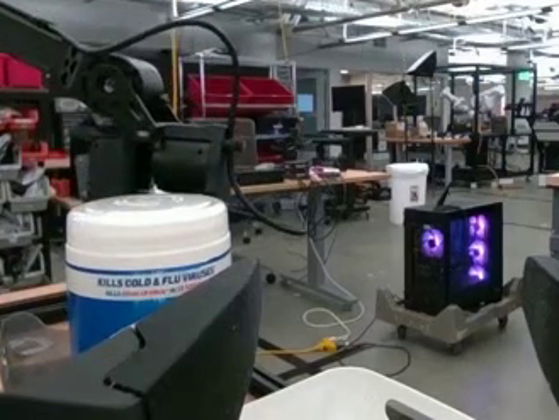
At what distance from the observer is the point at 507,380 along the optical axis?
200.7 centimetres

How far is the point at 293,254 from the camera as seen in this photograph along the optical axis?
393.4cm

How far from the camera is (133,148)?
0.529 metres

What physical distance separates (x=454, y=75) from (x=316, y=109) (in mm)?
1302

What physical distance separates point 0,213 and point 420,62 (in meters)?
3.815

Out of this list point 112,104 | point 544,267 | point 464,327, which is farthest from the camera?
point 464,327

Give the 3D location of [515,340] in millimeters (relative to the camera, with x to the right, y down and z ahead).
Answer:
(1025, 568, 2314)

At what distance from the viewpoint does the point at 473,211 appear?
2194 millimetres

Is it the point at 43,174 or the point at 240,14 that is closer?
the point at 43,174

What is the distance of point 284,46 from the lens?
5.069 m

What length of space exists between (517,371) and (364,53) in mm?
3830

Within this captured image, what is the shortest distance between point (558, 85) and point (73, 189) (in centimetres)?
428.3

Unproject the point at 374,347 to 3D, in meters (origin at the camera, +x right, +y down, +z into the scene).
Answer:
(0.412, 0.589, 2.358)

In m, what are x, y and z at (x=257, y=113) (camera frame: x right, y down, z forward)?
(-0.143, -0.665, 3.775)

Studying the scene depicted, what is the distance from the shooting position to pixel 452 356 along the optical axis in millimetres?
2225

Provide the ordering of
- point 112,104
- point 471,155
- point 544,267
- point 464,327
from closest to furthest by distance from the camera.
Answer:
point 544,267 → point 112,104 → point 464,327 → point 471,155

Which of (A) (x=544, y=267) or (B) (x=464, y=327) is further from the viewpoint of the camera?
(B) (x=464, y=327)

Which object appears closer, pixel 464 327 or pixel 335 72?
pixel 464 327

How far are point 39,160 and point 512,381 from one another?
2099 millimetres

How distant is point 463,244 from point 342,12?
3.556 m

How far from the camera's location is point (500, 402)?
187.4cm

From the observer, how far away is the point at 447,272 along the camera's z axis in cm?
213.5

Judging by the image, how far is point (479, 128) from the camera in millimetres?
4716
